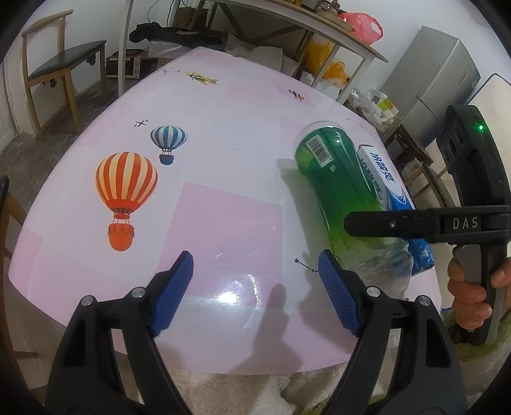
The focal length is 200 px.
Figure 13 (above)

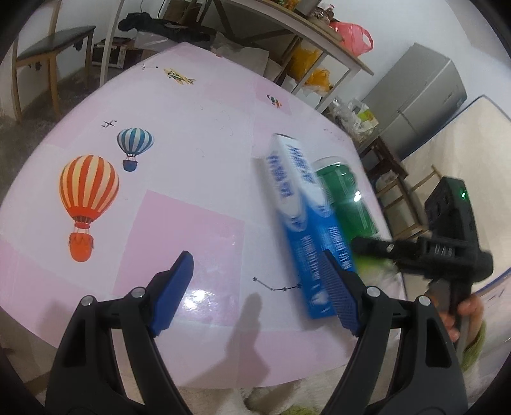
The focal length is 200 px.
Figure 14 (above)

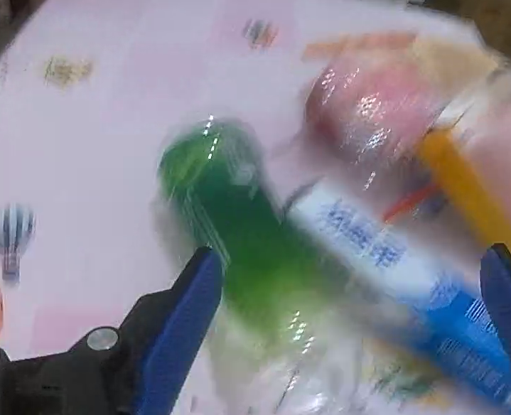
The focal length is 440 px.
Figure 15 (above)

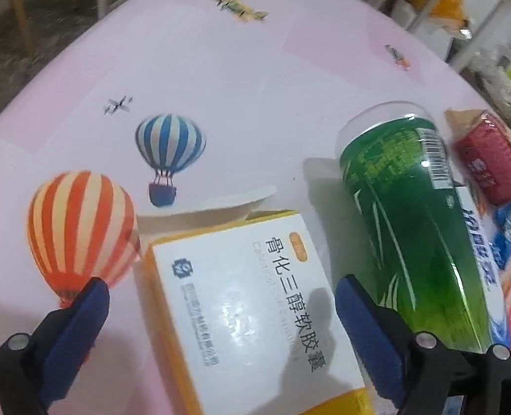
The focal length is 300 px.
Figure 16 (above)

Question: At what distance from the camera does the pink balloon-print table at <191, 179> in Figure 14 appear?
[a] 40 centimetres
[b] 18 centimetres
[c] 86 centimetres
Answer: [b] 18 centimetres

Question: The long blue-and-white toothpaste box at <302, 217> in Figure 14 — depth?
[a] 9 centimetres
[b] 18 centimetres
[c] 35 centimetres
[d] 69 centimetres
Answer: [b] 18 centimetres

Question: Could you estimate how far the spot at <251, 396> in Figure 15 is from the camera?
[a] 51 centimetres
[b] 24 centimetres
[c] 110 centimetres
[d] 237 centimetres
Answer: [b] 24 centimetres

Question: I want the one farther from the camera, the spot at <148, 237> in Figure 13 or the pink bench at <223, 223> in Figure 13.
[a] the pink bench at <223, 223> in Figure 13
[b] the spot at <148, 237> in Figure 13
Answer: [a] the pink bench at <223, 223> in Figure 13

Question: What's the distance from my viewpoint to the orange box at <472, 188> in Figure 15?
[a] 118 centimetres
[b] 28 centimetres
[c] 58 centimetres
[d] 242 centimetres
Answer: [b] 28 centimetres

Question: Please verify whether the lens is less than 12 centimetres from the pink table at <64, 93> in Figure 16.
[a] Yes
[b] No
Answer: [b] No

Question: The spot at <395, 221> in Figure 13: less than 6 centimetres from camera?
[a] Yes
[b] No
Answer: [b] No

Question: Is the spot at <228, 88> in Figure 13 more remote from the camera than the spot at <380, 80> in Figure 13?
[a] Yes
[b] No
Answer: [b] No

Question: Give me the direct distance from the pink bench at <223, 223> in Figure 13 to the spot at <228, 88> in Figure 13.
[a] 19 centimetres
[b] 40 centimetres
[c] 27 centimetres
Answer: [c] 27 centimetres

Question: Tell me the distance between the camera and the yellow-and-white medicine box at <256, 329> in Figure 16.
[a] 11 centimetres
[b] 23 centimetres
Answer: [a] 11 centimetres

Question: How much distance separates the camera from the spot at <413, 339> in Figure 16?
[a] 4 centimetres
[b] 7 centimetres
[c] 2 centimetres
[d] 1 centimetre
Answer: [b] 7 centimetres

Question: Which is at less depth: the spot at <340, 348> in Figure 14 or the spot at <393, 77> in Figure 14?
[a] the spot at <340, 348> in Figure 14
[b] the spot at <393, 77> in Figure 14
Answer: [a] the spot at <340, 348> in Figure 14

